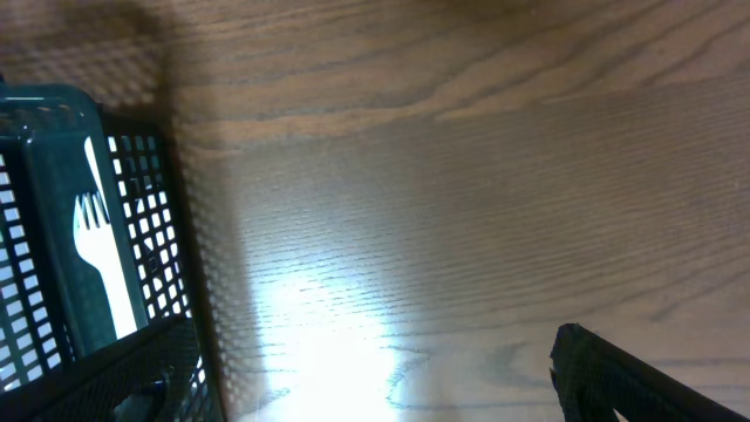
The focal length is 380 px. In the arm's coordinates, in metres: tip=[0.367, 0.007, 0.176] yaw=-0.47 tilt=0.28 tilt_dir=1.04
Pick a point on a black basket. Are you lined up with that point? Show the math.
Black basket: at (55, 314)
Spot straight below the gripper: (368, 218)
Error right in the picture ≈ -0.229 m
Error up in the picture ≈ -0.070 m
Picture right, in the arm's axes = (cos(yaw), sin(yaw)) = (cos(-0.47), sin(-0.47)) = (0.892, -0.453)
Picture up, in the arm's axes = (-sin(yaw), cos(yaw)) = (0.453, 0.892)
Move = error right * picture right + error up * picture up = -0.229 * (0.892, -0.453) + (-0.070) * (0.453, 0.892) = (-0.236, 0.041) m
Goal = tip + move = (0.367, 0.007) + (-0.236, 0.041) = (0.131, 0.048) m
Distance to move = sqrt((-0.236)^2 + 0.041^2) = 0.240 m
Lined up (within 0.02 m)? 0.240 >= 0.02, so no
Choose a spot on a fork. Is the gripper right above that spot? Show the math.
Fork: at (91, 227)
Spot straight below the gripper: (368, 218)
Error right in the picture ≈ -0.197 m
Error up in the picture ≈ -0.006 m
Picture right, in the arm's axes = (cos(yaw), sin(yaw)) = (cos(-0.47), sin(-0.47)) = (0.892, -0.453)
Picture up, in the arm's axes = (-sin(yaw), cos(yaw)) = (0.453, 0.892)
Move = error right * picture right + error up * picture up = -0.197 * (0.892, -0.453) + (-0.006) * (0.453, 0.892) = (-0.178, 0.084) m
Goal = tip + move = (0.367, 0.007) + (-0.178, 0.084) = (0.189, 0.091) m
Distance to move = sqrt((-0.178)^2 + 0.084^2) = 0.197 m
Lined up (within 0.02 m)? 0.197 >= 0.02, so no
